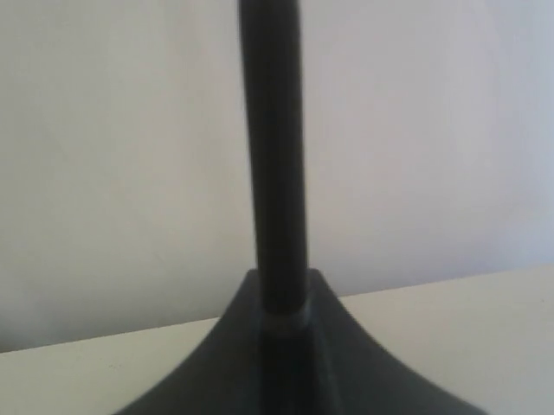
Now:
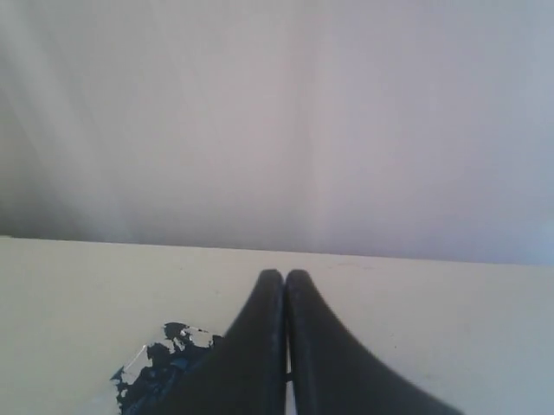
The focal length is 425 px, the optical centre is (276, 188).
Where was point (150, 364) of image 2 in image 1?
out of view
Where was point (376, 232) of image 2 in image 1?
[323, 272]
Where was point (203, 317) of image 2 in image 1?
out of view
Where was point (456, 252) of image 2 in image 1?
[412, 276]
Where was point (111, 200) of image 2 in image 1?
[18, 301]
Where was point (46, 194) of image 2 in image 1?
out of view
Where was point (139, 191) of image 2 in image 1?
[48, 284]
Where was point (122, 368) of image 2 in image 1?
out of view
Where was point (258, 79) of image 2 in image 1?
[150, 133]
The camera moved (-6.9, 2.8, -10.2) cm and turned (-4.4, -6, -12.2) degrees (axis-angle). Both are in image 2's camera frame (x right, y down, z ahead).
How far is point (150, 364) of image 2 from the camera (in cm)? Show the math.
In image 1: out of view, so can't triangulate
Estimated depth ~ 71.2 cm
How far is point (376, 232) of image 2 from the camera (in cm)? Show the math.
In image 1: (323, 272)
Lens distortion: small
With the camera's turn undone = (323, 272) rotated by (4.4, 6, 12.2) degrees = (352, 252)
Disparity in x = 352 - 376 = -24 px
Pixels from centre = 352 - 276 = 76 px
Depth = (focal length * move right - pixels from centre * move ahead) / disparity = (425 * (-6.9) - 76 * (-10.2)) / (-24) = (-2932.5 - (-775.2)) / (-24) = -2157.3 / (-24) = 89.9 cm
